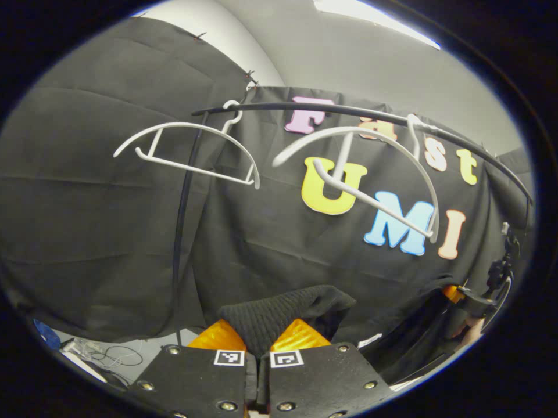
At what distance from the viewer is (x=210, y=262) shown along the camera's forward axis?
0.944 metres

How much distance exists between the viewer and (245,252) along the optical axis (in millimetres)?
922

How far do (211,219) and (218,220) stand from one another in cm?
4.3

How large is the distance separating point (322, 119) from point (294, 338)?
129.1 cm

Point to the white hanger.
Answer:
(357, 168)

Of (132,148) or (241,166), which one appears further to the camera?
(241,166)

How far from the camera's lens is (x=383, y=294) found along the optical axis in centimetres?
73.4

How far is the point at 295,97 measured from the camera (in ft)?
3.827

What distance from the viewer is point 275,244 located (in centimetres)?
88.9

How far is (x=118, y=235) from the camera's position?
0.554m

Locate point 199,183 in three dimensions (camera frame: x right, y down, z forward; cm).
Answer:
(-43.3, -16.1, 94.5)

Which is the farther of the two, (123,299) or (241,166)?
(241,166)

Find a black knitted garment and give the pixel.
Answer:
(287, 310)

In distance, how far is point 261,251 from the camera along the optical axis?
898 millimetres

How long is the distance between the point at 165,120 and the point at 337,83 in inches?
112.82

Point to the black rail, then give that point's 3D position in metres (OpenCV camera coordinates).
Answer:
(328, 108), at (0.096, -0.210, 0.289)

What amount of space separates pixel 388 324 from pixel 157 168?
4.750 ft

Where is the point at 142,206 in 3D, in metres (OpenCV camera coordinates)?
(-0.601, -0.013, 0.658)

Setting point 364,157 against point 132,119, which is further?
point 364,157

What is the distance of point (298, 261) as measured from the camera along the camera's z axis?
2.779ft
